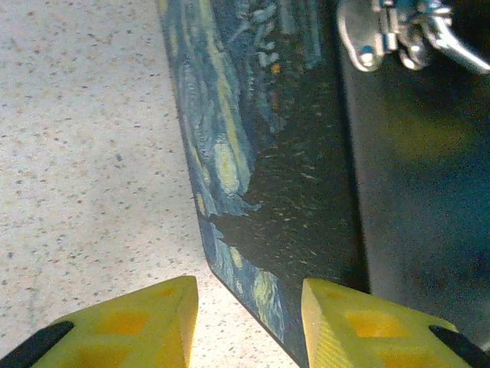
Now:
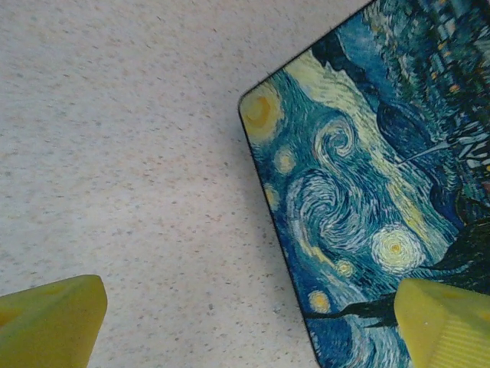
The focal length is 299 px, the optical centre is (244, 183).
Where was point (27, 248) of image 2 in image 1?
out of view
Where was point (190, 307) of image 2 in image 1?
[90, 161]
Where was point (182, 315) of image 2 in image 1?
[81, 172]
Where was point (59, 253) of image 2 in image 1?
out of view
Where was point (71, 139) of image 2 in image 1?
out of view
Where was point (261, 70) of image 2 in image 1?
out of view
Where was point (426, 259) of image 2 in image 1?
moved
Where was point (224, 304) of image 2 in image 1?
[137, 153]
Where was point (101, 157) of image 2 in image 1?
out of view
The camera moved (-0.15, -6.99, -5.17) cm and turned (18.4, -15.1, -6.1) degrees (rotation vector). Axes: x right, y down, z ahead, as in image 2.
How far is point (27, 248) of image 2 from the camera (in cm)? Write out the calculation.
Match in image 1: out of view, so can't triangulate
Estimated depth ≈ 27.4 cm
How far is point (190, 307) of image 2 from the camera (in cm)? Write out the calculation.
Match in image 1: (90, 161)
Lens distortion: small
Corrected for the turn = (90, 161) rotated by (-18.4, 15.1, 6.1) degrees = (176, 245)
Disparity in y = 245 − 307 = -62 px
Pixels from centre = 245 − 183 = 62 px
Depth = (focal length × move down − pixels from centre × move ahead) ÷ disparity = (299 × (-6.99) − 62 × (-5.17)) ÷ (-62) = (-2090.01 − (-320.54)) ÷ (-62) = -1769.47 ÷ (-62) = 28.5 cm
